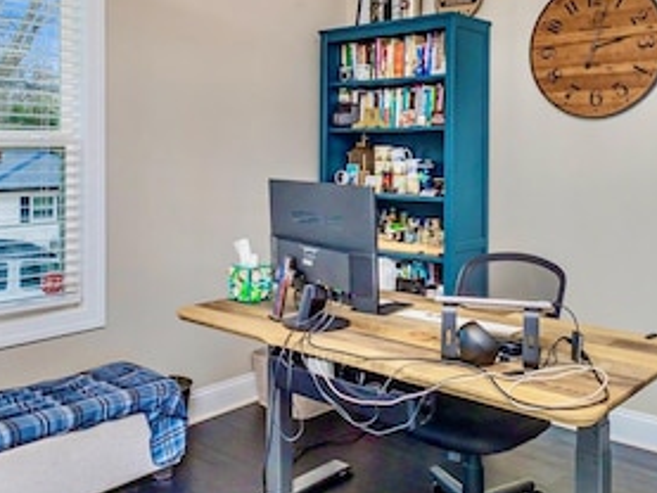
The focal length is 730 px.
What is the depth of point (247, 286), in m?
2.71
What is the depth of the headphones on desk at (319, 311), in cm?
233.2
